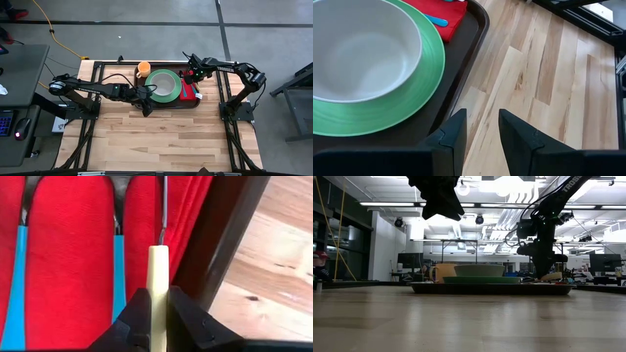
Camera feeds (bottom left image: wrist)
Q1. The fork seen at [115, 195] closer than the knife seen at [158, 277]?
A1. No.

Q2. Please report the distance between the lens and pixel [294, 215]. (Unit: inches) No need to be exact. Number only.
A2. 5

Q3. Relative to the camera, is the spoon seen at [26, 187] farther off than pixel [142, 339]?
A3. Yes.

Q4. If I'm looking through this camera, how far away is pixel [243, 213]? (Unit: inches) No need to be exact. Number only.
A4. 5

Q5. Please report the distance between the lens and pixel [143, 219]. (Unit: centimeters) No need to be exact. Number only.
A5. 13

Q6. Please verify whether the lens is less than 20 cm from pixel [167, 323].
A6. Yes.

